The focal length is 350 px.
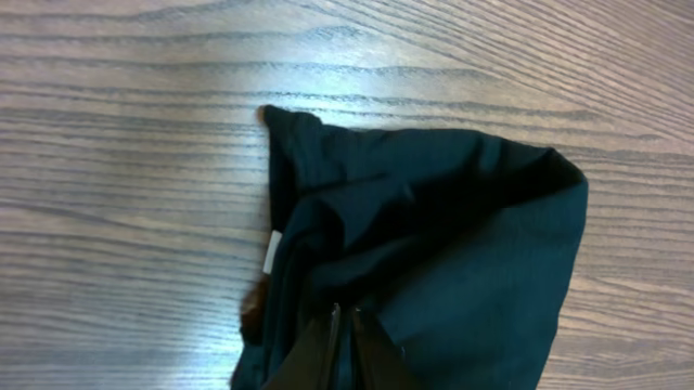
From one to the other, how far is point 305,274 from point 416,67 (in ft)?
0.440

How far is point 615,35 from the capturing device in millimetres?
241

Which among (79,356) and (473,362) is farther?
(473,362)

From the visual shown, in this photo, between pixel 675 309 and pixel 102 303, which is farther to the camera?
pixel 675 309

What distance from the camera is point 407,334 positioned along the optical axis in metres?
0.214

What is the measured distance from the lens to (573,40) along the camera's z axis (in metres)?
0.232

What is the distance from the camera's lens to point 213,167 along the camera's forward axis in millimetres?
181

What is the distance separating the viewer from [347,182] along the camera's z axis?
200 millimetres

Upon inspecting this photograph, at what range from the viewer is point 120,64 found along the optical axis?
6.31 inches

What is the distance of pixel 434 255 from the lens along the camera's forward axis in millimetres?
211

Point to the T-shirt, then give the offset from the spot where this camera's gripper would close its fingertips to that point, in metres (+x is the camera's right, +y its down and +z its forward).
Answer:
[455,218], offset (0.068, -0.020, 0.123)

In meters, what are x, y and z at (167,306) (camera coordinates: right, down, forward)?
(-0.097, 0.059, 0.187)

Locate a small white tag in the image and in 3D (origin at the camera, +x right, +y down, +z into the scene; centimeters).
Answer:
(272, 251), at (-4.2, 3.1, 19.7)

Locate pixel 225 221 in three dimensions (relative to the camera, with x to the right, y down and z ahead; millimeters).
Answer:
(-66, 14, 188)

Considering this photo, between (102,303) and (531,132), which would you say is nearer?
(102,303)

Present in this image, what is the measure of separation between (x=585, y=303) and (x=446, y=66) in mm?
227

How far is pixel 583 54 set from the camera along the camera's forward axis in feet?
0.777

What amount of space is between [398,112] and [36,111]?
0.574ft

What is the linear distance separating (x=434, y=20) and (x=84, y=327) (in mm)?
249
